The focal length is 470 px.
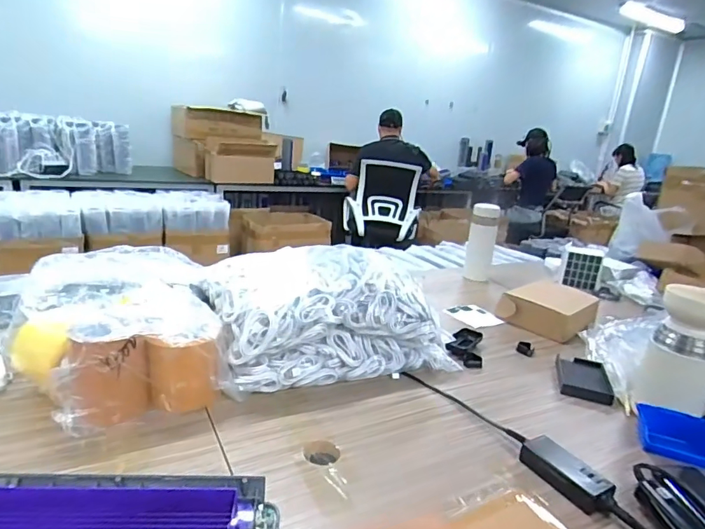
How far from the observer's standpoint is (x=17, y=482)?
1.426 ft

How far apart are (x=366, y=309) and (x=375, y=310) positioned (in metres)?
0.019

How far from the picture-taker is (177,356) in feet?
2.278

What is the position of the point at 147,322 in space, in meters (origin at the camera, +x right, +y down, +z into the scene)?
(-0.305, 0.085, 0.694)

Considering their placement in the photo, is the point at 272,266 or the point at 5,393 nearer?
the point at 5,393

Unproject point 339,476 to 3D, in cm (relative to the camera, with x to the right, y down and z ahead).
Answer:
(-1.7, 28.2, 62.1)

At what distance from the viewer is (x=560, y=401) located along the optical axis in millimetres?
903

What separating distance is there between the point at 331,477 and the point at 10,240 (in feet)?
8.035

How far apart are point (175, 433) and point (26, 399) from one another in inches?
9.50

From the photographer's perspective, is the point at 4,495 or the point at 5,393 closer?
the point at 4,495

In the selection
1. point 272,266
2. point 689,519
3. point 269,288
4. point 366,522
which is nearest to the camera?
point 366,522

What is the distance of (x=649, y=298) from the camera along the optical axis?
5.426 feet

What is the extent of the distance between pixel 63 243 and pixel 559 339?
8.085 ft

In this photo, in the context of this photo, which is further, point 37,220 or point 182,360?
point 37,220

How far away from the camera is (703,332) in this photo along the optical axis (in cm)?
82.6

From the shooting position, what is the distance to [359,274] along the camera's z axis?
91.1cm

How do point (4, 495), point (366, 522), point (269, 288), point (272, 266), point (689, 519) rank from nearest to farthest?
point (4, 495)
point (366, 522)
point (689, 519)
point (269, 288)
point (272, 266)

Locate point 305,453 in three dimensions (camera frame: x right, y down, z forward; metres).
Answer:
(-0.066, 0.268, 0.662)

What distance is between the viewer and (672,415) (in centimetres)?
80.2

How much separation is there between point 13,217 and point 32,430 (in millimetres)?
2143

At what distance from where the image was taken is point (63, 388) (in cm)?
67.2

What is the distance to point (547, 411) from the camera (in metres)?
0.885

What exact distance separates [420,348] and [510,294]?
0.454 m
